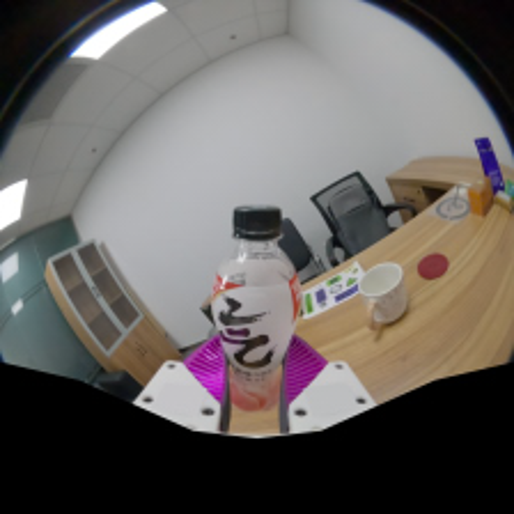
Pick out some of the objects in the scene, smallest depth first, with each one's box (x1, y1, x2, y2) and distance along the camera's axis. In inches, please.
1. white mug: [358, 262, 408, 330], 10.6 in
2. white printed sheet: [303, 262, 365, 319], 19.7 in
3. wooden cabinet: [390, 184, 429, 223], 34.6 in
4. black office chair: [92, 372, 142, 402], 41.5 in
5. black office chair: [310, 172, 418, 266], 42.3 in
6. black office chair: [278, 218, 326, 282], 67.4 in

